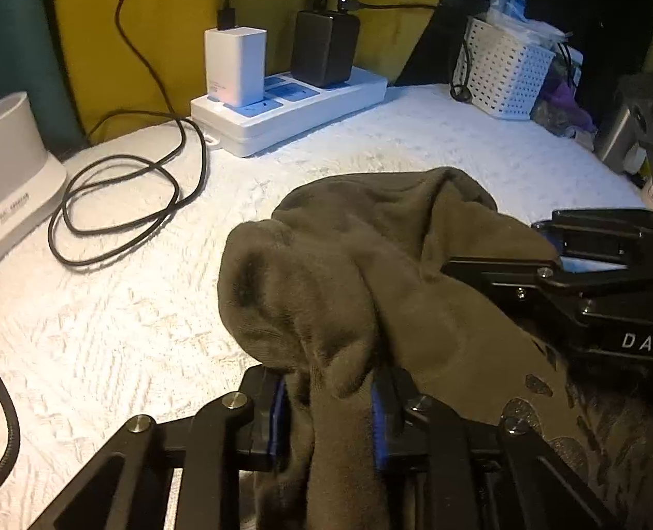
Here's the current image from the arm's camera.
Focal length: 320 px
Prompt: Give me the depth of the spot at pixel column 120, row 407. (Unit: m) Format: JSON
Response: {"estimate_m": 0.096}

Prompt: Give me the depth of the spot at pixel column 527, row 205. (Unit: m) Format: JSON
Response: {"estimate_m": 0.219}

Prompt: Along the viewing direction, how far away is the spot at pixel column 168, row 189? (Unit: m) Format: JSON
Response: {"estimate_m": 0.176}

